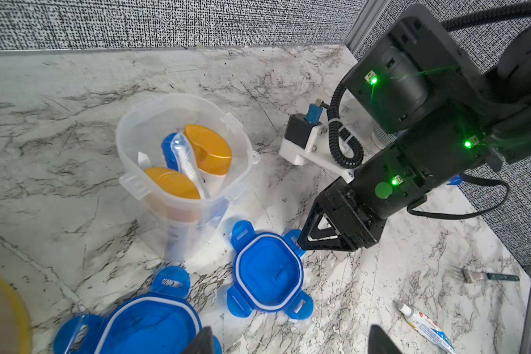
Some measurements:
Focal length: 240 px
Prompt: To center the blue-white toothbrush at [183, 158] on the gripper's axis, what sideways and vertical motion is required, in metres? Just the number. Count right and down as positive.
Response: -0.067, -0.039

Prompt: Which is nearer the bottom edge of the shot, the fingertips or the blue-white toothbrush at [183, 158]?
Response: the fingertips

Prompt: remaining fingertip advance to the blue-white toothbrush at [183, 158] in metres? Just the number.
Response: 0.091

